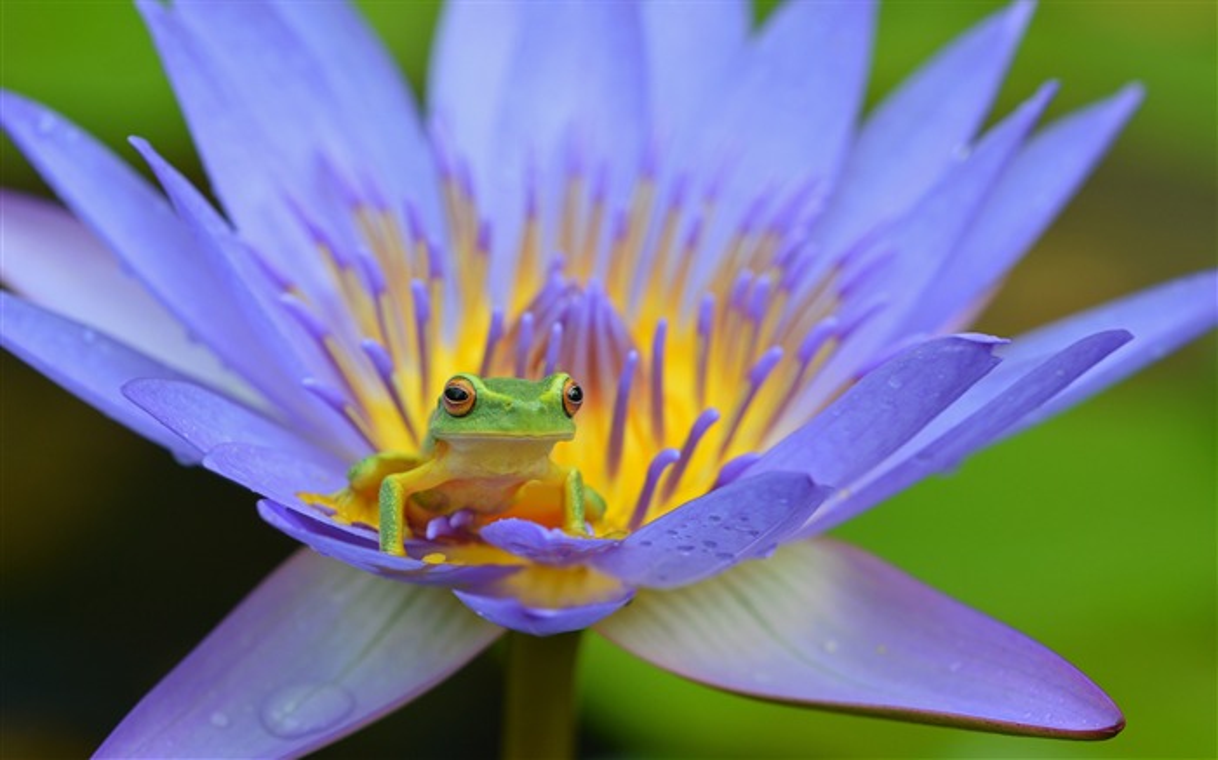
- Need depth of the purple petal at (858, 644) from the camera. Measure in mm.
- 197 millimetres
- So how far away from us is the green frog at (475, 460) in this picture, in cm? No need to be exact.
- 19 centimetres
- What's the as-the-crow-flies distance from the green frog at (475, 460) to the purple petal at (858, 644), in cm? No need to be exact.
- 4 centimetres
